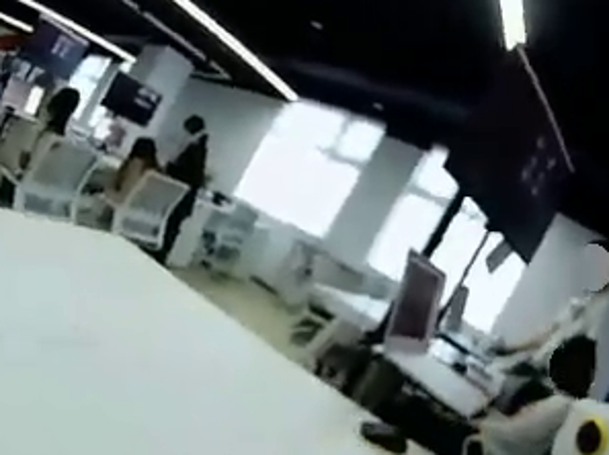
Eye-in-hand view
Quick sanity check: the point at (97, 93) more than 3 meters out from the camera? yes
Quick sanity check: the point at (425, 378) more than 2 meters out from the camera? no
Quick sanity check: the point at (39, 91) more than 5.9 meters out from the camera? no
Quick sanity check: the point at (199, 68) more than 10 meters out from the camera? no
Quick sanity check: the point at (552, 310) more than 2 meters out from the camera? yes
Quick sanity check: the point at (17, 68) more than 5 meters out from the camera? no
